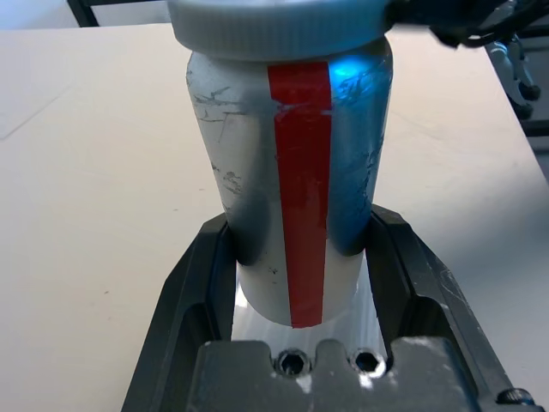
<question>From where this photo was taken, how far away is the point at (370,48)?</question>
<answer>7.0 centimeters</answer>
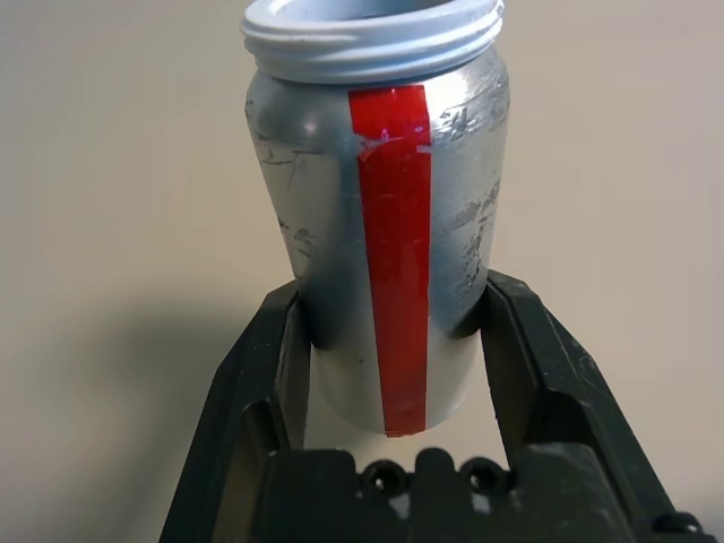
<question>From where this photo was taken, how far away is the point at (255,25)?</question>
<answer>6.8 centimeters</answer>
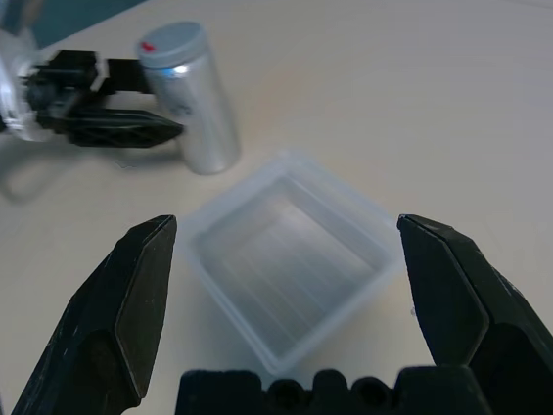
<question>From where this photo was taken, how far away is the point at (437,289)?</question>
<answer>10.2 centimeters</answer>
